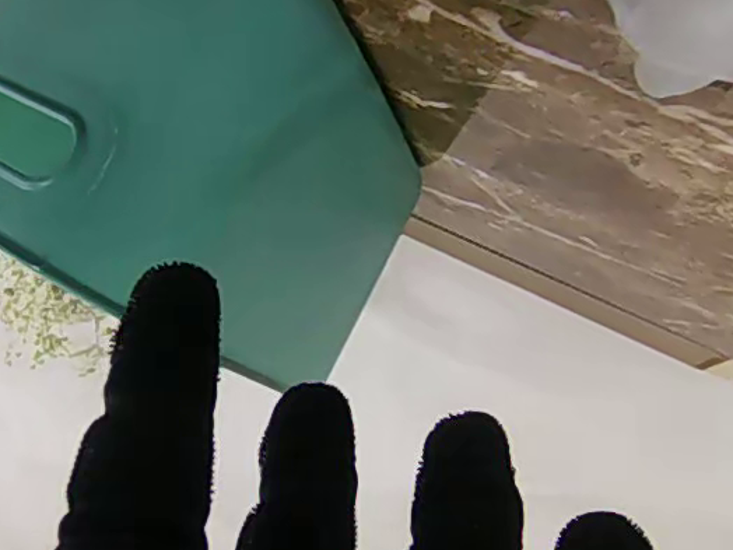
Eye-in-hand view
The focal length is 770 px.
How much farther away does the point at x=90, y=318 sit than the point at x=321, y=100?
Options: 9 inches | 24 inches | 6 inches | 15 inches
15 inches
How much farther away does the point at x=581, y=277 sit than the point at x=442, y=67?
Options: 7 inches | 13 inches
7 inches
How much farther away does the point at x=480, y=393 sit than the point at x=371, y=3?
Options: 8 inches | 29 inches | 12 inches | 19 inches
12 inches
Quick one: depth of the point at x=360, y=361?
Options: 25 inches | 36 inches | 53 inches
25 inches
